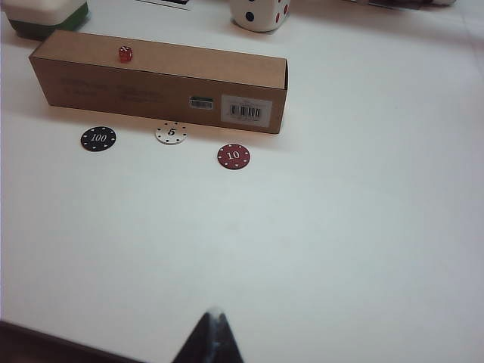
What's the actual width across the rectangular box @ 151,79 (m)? 0.091 meters, roughly.
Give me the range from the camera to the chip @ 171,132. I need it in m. 0.420 meters, roughly.
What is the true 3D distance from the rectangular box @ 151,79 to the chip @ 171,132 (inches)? 2.6 inches or so.
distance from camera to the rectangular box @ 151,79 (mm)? Looks like 392 millimeters.
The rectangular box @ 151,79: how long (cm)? About 29.2 centimeters.
